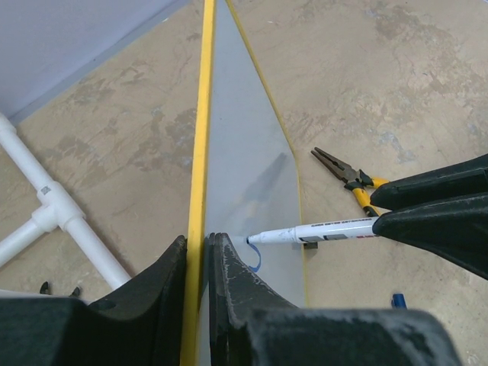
Operator: How far to the left or right of where the gripper is pointing is the white marker near (335, 230)?
Robot: 6.6 cm right
Operator: How far forward until the jaws are level with the pipe near (21, 238)?
Robot: 14.4 cm
Operator: For alignment with the pipe near (21, 238), what lateral step should the arm take?
Robot: 24.3 cm left
Operator: How deep is the white marker near (335, 230) relative to the fingertips, in the gripper's pointing direction?
Robot: 1.2 cm
